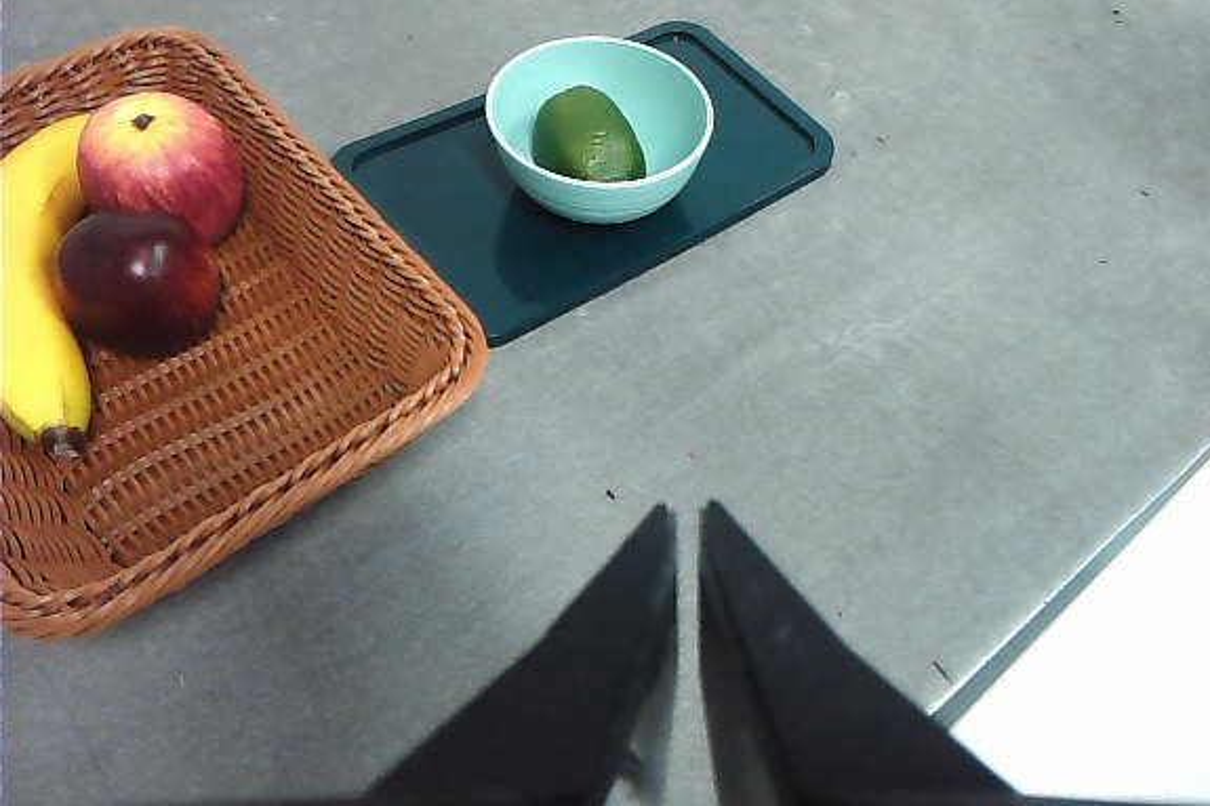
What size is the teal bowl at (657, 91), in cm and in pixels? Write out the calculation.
Real span ~ 11.9 cm
Edge pixels: (491, 129), (712, 129)
Span in pixels = 712 - 491 = 221 px
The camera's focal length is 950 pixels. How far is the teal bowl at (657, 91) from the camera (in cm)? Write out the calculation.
Depth = focal length * real span / span in pixels = 950 * 11.9 / 221 = 51.2 cm
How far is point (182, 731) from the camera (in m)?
0.357
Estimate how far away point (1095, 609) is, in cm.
42.4
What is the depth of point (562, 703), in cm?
7.7
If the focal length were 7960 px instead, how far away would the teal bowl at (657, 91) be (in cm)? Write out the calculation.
Depth = focal length * real span / span in pixels = 7960 * 11.9 / 221 = 428.6 cm
